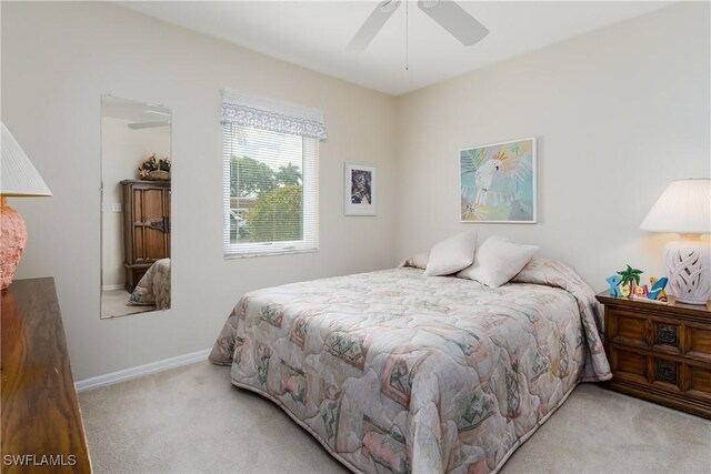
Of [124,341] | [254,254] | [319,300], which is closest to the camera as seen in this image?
[319,300]

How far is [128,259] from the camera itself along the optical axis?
271 cm

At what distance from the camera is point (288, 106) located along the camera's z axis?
3.51m

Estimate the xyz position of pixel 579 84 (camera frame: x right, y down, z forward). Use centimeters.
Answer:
(179, -121, 304)

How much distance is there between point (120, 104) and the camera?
2635 mm

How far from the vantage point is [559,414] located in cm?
218

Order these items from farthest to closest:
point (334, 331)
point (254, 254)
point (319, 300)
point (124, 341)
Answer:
point (254, 254) → point (124, 341) → point (319, 300) → point (334, 331)

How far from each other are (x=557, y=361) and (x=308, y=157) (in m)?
2.70

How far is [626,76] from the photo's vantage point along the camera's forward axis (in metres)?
2.80

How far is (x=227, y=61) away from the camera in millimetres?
3143

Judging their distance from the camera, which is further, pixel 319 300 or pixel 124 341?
pixel 124 341

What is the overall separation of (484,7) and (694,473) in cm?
285

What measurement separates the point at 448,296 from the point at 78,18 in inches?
118

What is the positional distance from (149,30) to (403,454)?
3.15 metres

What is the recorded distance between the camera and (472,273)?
119 inches

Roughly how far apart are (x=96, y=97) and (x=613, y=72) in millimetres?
3703

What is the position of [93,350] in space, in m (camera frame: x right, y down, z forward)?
(-1.78, 0.77, 2.58)

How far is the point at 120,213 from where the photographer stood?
2645 millimetres

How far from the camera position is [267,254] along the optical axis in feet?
11.3

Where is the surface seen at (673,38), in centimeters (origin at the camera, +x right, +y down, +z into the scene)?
(217, -136, 260)

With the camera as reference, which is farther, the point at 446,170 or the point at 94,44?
the point at 446,170

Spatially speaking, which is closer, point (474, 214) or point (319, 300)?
point (319, 300)

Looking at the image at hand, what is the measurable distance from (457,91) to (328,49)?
141 centimetres
